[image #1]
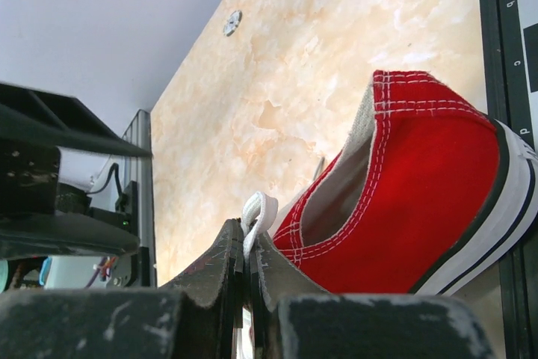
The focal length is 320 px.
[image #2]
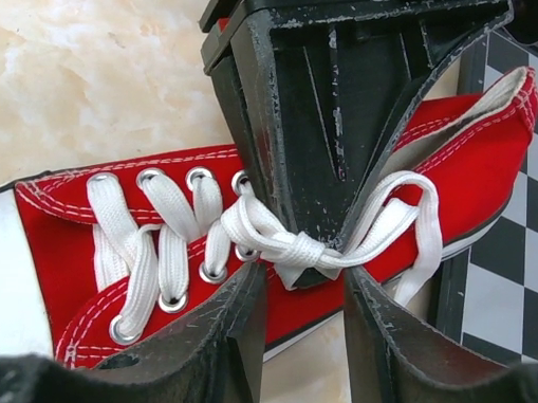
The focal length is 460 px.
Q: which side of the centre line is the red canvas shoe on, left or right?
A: Left
